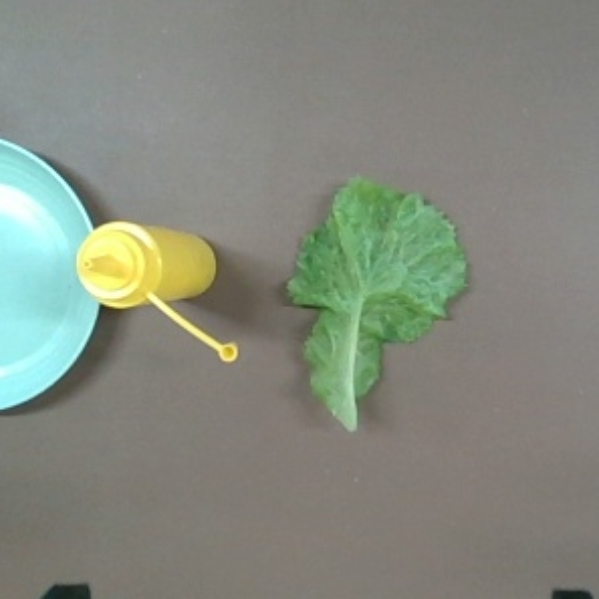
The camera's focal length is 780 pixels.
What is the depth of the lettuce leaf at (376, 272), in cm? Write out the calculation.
Actual size ~ 14.1 cm
Edges: (307, 361), (429, 205)
Size in the image = sqrt((429 - 307)**2 + (361 - 205)**2) = 198 px
Distance from the camera = focal length * actual size / size in the image = 780 * 14.1 / 198 = 55.5 cm
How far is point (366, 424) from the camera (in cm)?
58.0
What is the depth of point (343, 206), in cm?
54.7
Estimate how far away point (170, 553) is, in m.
0.590
